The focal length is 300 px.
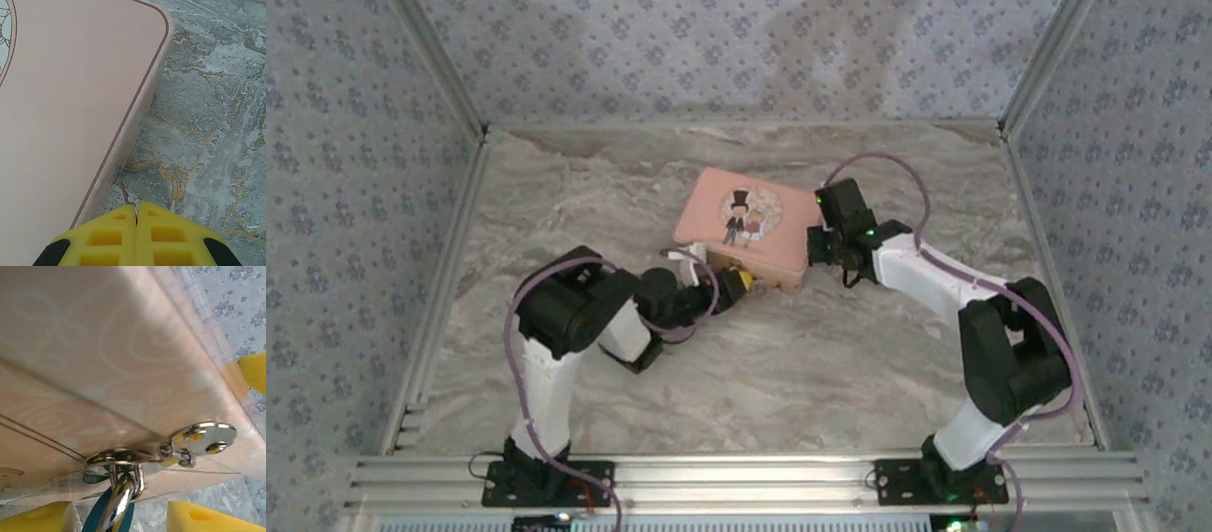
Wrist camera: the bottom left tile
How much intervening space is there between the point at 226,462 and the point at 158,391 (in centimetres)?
7.6

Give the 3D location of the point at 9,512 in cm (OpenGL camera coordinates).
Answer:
(-4.4, -4.0, -10.1)

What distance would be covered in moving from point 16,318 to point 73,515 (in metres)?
0.065

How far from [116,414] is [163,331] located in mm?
24

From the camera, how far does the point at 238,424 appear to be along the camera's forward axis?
84 millimetres

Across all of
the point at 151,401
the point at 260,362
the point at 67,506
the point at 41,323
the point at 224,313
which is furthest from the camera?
the point at 224,313

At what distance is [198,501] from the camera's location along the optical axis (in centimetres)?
29.3

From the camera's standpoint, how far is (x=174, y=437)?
80 mm

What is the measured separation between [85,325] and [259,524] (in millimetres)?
622

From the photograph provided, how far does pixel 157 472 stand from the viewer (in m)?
0.100

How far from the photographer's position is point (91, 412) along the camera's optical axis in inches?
2.35

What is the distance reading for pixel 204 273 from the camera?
700 millimetres

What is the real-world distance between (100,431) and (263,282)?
0.700 metres

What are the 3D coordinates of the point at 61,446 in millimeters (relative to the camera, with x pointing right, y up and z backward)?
(-17, -11, -69)

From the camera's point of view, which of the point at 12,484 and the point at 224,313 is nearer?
the point at 12,484

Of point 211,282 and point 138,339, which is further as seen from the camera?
point 211,282

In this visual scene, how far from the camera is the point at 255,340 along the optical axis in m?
0.656

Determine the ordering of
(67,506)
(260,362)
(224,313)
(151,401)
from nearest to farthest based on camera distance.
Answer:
(151,401), (67,506), (260,362), (224,313)

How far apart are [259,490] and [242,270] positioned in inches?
19.04

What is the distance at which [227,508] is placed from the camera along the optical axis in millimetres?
387

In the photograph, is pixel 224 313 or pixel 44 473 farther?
pixel 224 313

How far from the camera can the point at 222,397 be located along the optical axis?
0.068m

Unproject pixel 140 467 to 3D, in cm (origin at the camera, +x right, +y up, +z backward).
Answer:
(0.2, -2.0, -8.6)
